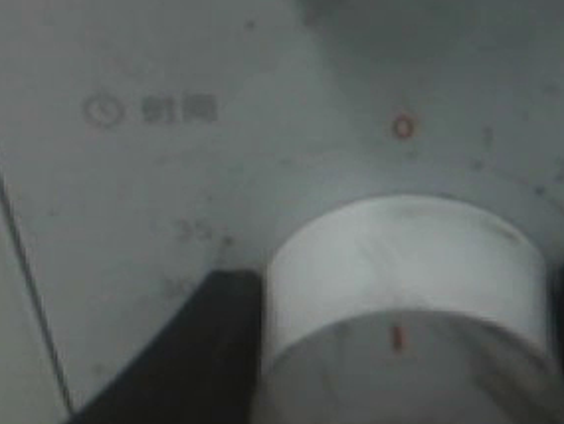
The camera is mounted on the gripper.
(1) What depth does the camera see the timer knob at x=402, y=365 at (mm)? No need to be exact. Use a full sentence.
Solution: Looking through the camera, the timer knob at x=402, y=365 is about 109 mm away.
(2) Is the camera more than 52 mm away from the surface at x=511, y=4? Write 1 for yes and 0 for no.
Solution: 1
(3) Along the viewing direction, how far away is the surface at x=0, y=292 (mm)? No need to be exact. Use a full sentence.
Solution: The range from the camera to the surface at x=0, y=292 is 132 mm.
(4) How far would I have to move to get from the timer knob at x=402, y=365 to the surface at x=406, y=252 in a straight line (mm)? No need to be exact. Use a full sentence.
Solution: Going straight from the timer knob at x=402, y=365 to the surface at x=406, y=252 covers 12 mm.
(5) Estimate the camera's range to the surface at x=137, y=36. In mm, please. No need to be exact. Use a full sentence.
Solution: From the viewpoint of this photo, the surface at x=137, y=36 is 105 mm away.
